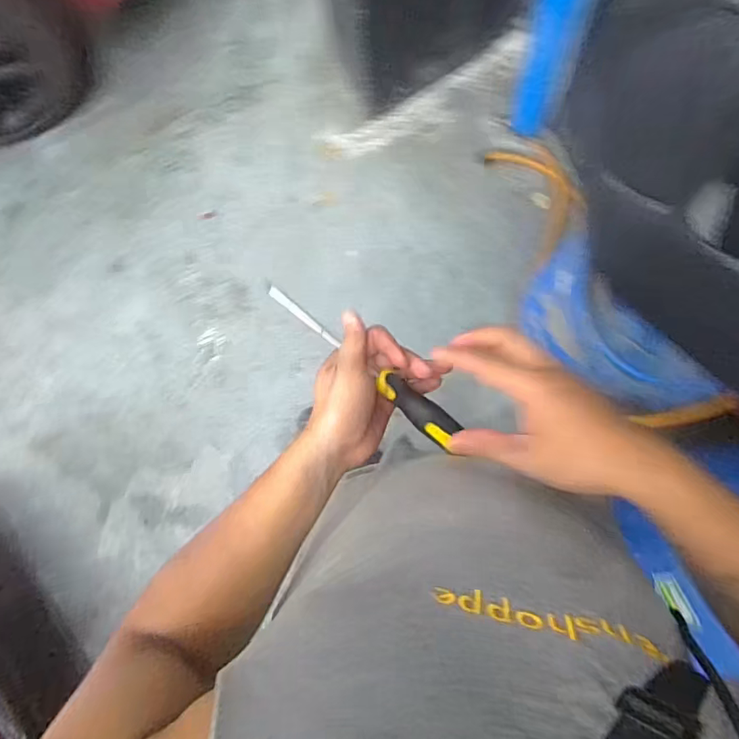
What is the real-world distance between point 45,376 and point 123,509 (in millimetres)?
496

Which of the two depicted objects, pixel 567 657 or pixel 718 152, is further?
pixel 718 152

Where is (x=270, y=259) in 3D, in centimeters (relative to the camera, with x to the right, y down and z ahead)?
(-29.9, -33.3, 154.0)

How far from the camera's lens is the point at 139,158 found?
1.568 meters

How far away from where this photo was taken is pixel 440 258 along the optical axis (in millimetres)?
1452

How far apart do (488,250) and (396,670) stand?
1.306 m

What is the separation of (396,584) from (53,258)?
1.712 meters

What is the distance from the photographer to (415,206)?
146.8 cm

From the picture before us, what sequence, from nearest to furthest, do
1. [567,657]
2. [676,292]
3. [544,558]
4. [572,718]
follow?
[572,718] → [567,657] → [544,558] → [676,292]

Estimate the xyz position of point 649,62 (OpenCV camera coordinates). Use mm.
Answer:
(373, -409, 679)

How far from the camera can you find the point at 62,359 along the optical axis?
5.201 feet

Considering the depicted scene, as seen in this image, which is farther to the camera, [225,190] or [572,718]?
[225,190]

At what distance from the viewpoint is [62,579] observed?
163.0cm

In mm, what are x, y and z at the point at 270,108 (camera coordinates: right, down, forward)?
(-297, -785, 1530)

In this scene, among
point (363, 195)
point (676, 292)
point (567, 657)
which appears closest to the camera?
point (567, 657)

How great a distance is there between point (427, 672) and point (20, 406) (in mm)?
1758

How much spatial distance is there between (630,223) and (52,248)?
1636mm

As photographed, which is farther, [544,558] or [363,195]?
[363,195]

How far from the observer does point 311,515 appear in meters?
0.461

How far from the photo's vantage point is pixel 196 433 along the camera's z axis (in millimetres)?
1534

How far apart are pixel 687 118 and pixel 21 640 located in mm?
2211

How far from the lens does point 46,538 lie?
1610 mm

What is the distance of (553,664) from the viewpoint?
0.265 metres
